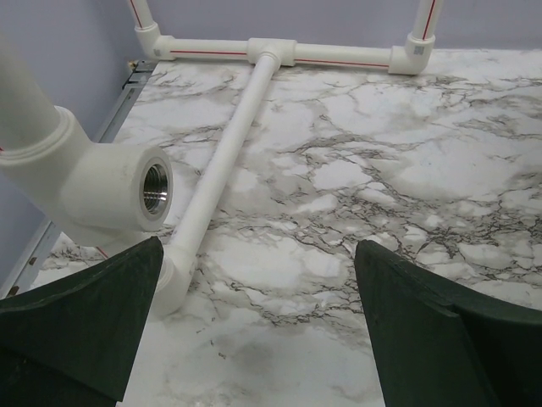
nearer the camera? the threaded white fitting at (111, 182) or the white pipes at (223, 170)
Answer: threaded white fitting
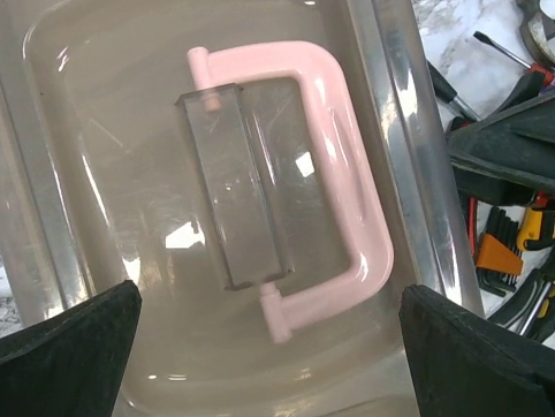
nearer the camera? the spot at (462, 355) or the spot at (435, 76)
Answer: spot at (462, 355)
